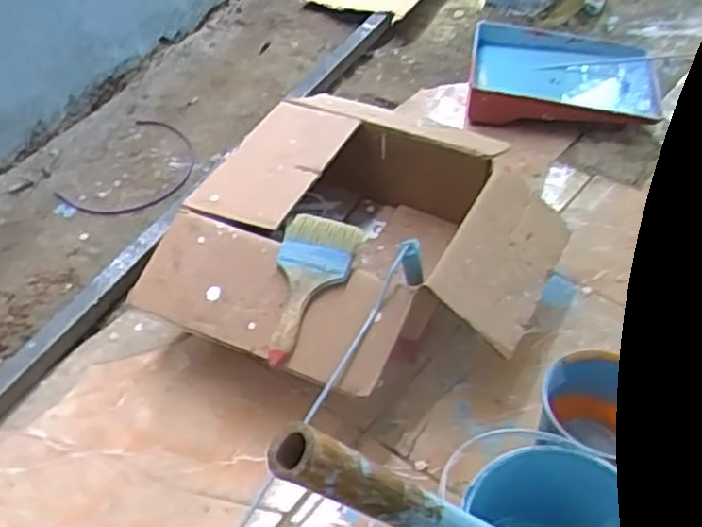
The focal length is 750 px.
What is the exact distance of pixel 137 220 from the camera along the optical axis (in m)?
1.246

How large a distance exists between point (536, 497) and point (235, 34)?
1287mm

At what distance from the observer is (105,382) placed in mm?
1007

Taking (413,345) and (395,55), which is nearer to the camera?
(413,345)

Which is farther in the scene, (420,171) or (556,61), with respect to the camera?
(556,61)

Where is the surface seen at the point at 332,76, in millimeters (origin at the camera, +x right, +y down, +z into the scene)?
(-37, -376, 1506)

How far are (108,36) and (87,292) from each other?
1.845 ft

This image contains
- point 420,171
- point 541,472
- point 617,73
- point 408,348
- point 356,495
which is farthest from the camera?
point 617,73

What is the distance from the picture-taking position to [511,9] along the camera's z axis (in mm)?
1656

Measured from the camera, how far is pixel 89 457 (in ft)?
3.055

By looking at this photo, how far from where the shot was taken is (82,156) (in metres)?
1.386

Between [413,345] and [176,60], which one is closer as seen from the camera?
[413,345]

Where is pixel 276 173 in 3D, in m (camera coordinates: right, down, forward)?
(-0.106, -0.128, 1.069)

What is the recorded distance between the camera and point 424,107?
1450 mm

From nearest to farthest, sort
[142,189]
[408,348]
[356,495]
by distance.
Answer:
[356,495]
[408,348]
[142,189]

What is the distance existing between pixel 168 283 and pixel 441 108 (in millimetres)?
691

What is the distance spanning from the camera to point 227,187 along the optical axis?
1.052m

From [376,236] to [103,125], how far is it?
62.0 cm

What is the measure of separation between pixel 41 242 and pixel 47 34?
1.184 feet

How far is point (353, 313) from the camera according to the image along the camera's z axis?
35.38 inches

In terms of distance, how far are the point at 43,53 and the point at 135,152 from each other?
226 mm

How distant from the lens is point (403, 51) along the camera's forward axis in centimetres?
164.6

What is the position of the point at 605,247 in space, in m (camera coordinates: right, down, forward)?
(0.398, -0.024, 1.175)
